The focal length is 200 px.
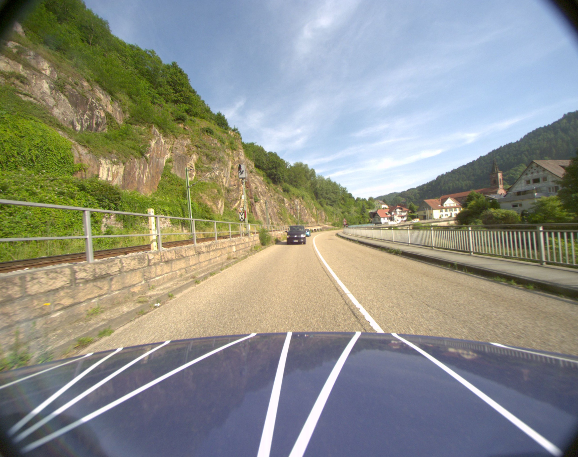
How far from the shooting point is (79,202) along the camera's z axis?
12.1 metres

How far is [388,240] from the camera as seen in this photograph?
16.3 meters

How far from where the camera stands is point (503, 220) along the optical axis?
41.3 metres

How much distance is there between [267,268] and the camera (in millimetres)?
8923

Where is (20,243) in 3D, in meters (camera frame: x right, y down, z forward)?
(-10.83, 0.52, 8.16)

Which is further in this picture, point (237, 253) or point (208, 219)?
point (208, 219)

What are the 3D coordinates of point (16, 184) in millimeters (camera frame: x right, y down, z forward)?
(-14323, -2420, 10614)

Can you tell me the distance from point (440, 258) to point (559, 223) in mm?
42546

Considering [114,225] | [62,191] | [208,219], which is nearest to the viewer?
[62,191]

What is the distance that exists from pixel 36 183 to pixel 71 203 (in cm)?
186

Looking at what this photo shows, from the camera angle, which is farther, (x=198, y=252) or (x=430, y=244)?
(x=430, y=244)

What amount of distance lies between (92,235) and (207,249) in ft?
31.1

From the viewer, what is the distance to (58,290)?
125 inches

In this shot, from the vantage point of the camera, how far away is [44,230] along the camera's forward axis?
10356mm

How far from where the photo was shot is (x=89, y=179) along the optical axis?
15.0 meters

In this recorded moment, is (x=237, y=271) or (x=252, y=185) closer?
(x=237, y=271)

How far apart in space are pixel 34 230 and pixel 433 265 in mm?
18296

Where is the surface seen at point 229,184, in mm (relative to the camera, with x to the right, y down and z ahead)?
(-13105, -9933, 43921)

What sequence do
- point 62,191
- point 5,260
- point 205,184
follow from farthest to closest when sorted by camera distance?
point 205,184
point 62,191
point 5,260

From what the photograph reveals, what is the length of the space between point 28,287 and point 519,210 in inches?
2850

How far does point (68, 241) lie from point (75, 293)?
36.5ft

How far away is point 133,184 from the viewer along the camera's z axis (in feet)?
79.8

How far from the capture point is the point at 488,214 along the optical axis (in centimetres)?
4364
